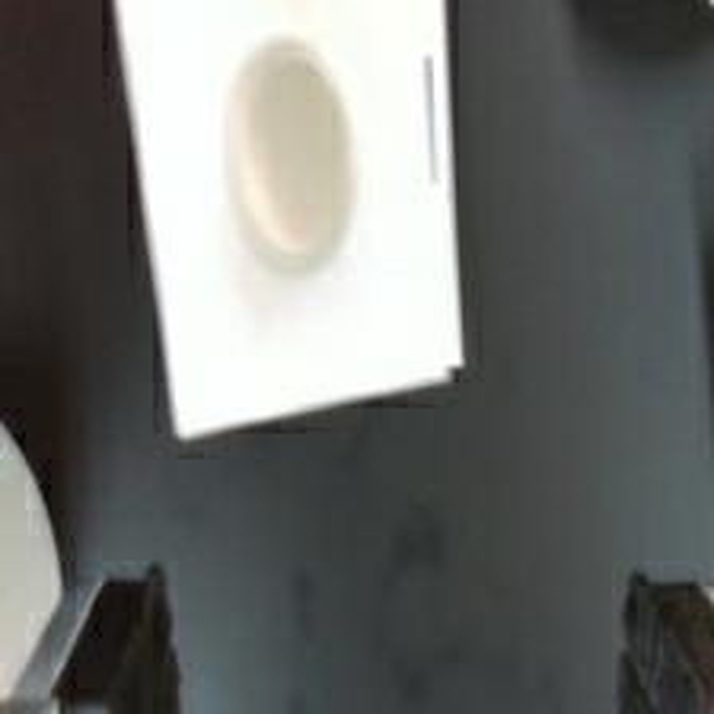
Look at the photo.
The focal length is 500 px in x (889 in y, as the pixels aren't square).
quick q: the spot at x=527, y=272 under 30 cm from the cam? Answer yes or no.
Yes

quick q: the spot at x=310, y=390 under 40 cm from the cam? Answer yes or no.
Yes

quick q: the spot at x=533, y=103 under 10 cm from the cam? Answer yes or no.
No

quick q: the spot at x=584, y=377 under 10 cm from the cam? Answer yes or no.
No

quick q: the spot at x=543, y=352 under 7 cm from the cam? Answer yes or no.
No

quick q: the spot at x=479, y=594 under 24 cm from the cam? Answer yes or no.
Yes

